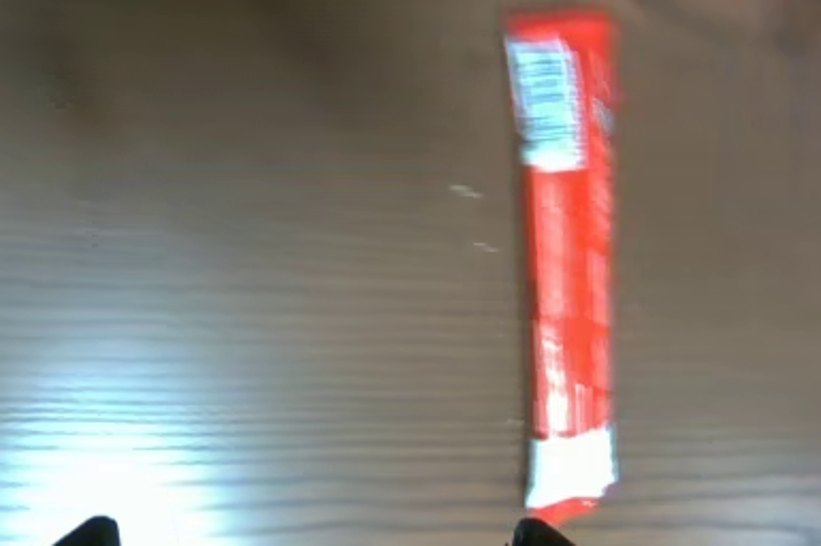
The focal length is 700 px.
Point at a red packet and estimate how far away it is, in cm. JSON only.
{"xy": [561, 43], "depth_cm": 19.5}
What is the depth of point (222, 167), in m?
0.178
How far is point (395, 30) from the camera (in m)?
0.182
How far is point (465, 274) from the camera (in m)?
0.205
